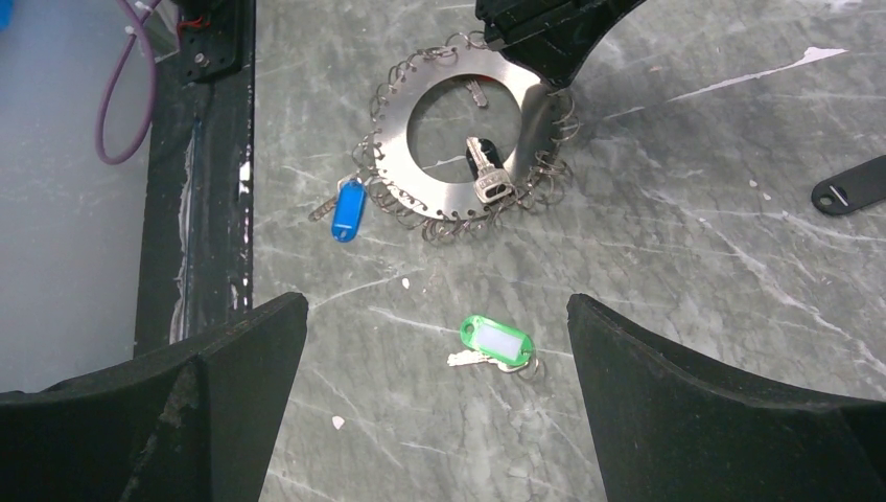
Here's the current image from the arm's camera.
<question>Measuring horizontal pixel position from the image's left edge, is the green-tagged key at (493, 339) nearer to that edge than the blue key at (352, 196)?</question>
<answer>No</answer>
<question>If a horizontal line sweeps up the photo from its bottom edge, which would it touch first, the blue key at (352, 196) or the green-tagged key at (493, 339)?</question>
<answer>The green-tagged key</answer>
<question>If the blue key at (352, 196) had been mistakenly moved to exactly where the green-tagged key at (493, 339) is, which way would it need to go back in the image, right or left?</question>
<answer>Left</answer>
